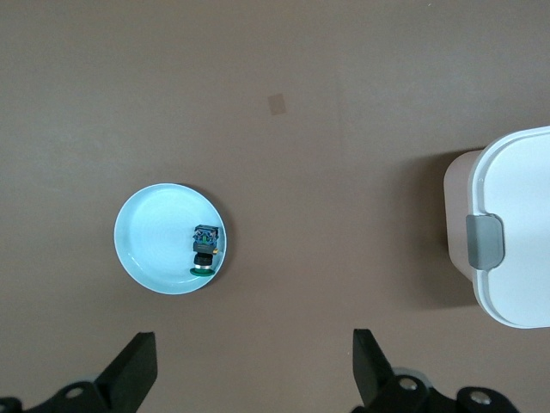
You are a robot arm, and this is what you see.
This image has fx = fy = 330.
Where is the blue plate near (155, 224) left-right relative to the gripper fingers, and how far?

left: 19.1 centimeters

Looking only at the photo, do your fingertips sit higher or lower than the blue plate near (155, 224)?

lower

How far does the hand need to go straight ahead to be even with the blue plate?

38.7 centimeters

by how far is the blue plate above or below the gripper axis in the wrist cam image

up: 0.5 centimeters

